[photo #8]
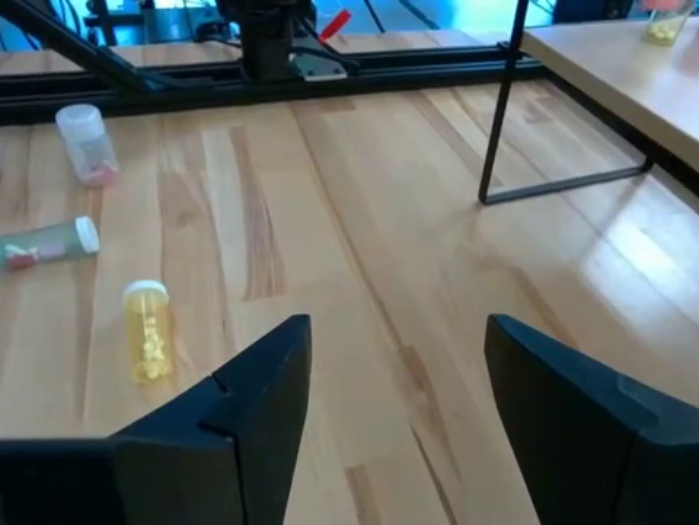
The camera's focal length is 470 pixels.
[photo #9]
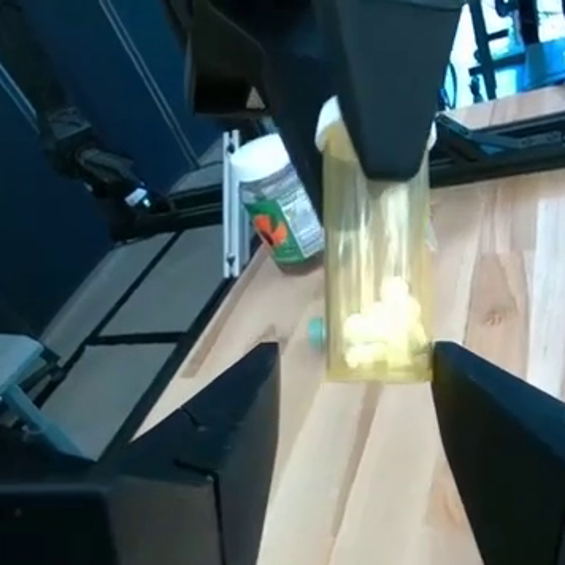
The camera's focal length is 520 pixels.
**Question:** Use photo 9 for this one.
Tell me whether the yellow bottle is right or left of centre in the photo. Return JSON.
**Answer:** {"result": "right"}

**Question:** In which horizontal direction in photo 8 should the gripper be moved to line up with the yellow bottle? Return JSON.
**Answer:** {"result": "left"}

